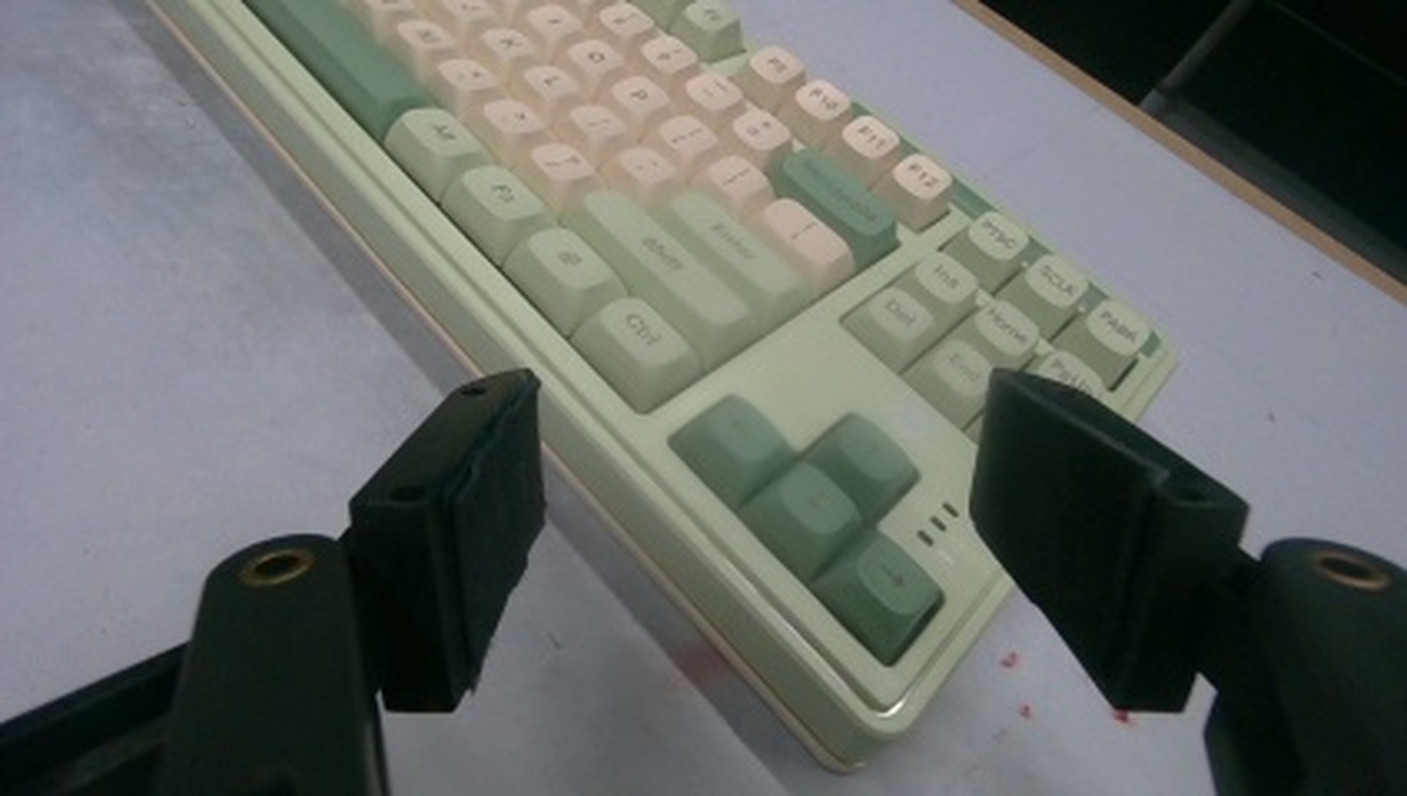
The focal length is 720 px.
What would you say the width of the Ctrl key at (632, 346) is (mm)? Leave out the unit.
16
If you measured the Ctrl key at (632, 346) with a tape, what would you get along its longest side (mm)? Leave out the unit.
22
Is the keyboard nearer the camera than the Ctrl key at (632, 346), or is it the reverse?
Ctrl key
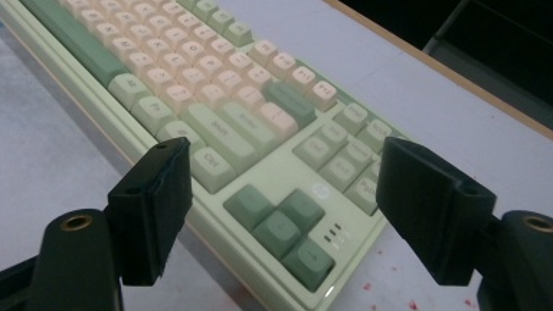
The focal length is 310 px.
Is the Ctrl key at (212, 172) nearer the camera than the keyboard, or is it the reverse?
Ctrl key
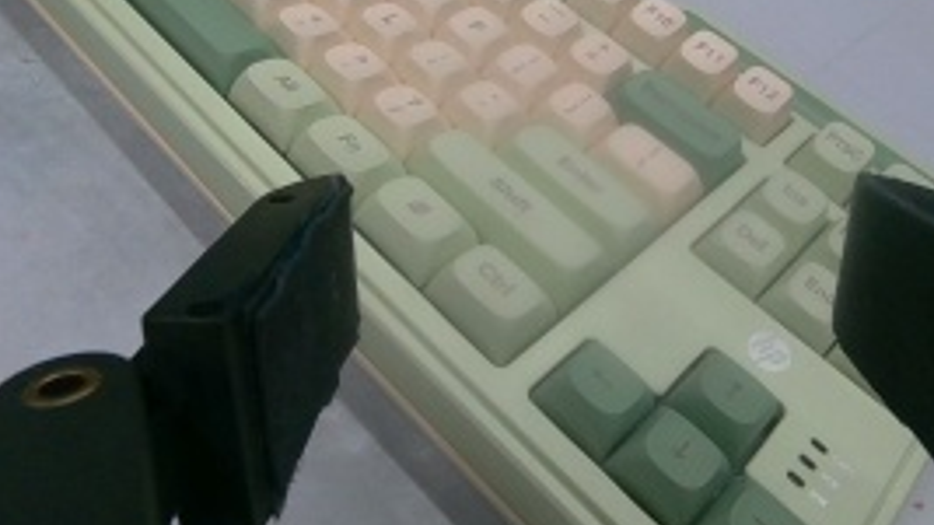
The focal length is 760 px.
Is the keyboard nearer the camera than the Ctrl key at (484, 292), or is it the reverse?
Ctrl key
